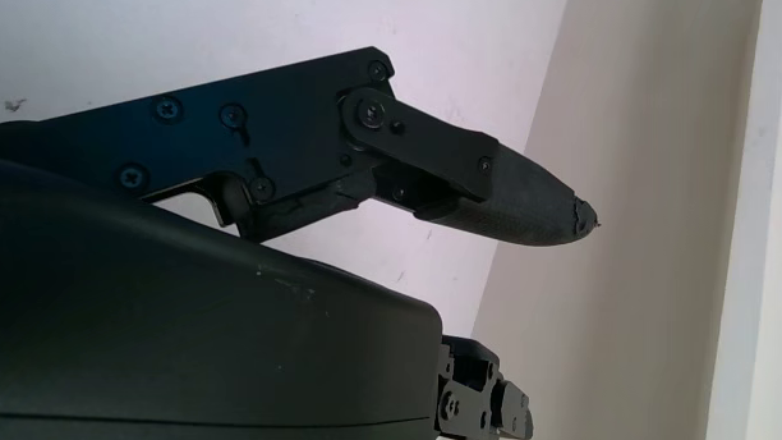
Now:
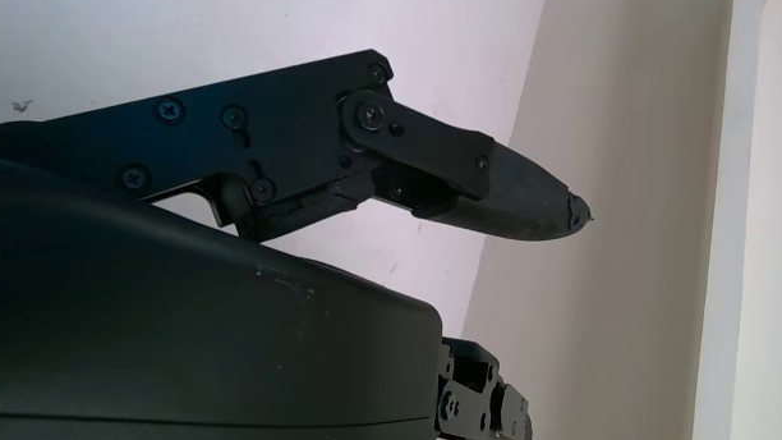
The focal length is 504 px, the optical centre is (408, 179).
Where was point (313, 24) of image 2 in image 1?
[330, 20]
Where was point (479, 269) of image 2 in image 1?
[488, 278]
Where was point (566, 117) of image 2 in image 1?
[582, 126]
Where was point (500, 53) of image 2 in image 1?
[518, 58]
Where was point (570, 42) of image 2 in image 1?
[589, 50]
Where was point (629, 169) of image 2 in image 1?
[645, 182]
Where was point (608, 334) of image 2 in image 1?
[618, 351]
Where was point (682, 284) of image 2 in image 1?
[697, 303]
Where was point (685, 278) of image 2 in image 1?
[700, 296]
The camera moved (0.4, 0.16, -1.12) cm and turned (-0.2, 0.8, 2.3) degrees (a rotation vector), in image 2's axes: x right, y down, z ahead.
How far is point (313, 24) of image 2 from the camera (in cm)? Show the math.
Same point in image 1: (330, 20)
Lens distortion: small
With the camera's turn undone = (330, 20) rotated by (0.2, -0.8, -2.3) degrees = (316, 21)
Parallax in x = 316 - 313 = 3 px, too small to triangulate
Depth ≈ 28.9 cm
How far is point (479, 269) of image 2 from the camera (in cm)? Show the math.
Same point in image 1: (488, 278)
Lens distortion: small
With the camera's turn undone = (488, 278) rotated by (0.2, -0.8, -2.3) degrees = (485, 273)
Parallax in x = 485 - 479 = 6 px, too small to triangulate
Depth ≈ 57.7 cm
